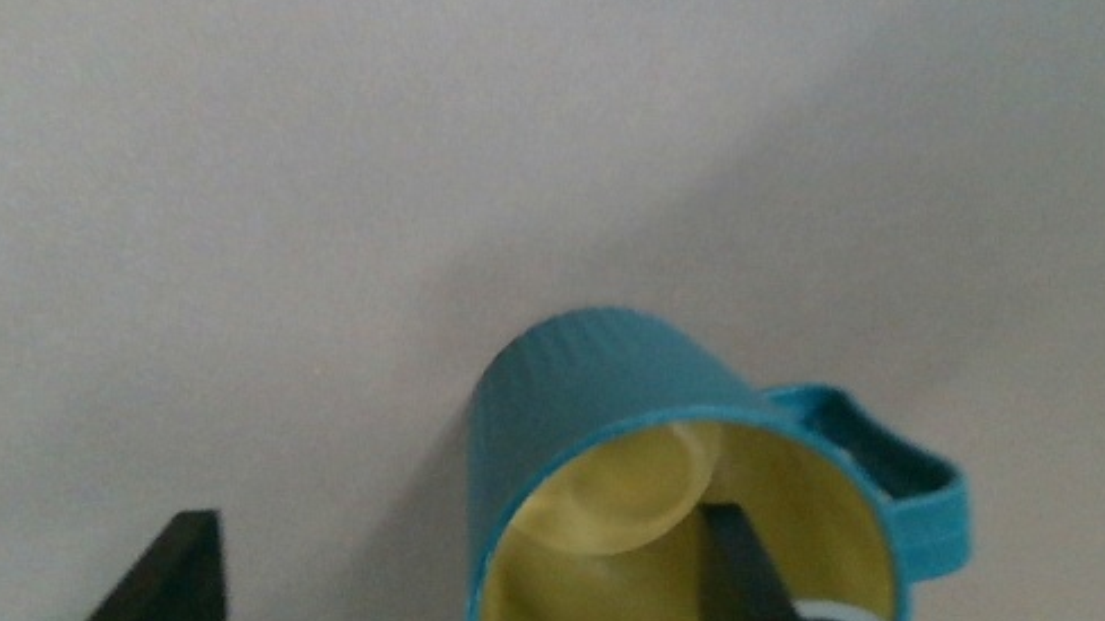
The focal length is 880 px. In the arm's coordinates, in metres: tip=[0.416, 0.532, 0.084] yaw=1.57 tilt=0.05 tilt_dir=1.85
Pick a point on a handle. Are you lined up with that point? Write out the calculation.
Handle: pixel (918, 484)
Spot straight below the gripper: (463, 494)
Error right in the picture ≈ 0.095 m
Error up in the picture ≈ -0.002 m
Picture right, in the arm's axes = (cos(yaw), sin(yaw)) = (cos(1.57), sin(1.57)) = (0.001, 1.000)
Picture up, in the arm's axes = (-sin(yaw), cos(yaw)) = (-1.000, 0.001)
Move = error right · picture right + error up · picture up = 0.095 · (0.001, 1.000) + (-0.002) · (-1.000, 0.001) = (0.002, 0.095) m
New position = tip + move = (0.416, 0.532) + (0.002, 0.095) = (0.418, 0.627) m
Length of the move = √(0.002² + 0.095²) = 0.095 m
Lined up (within 0.02 m)? 0.095 ≥ 0.02, so no
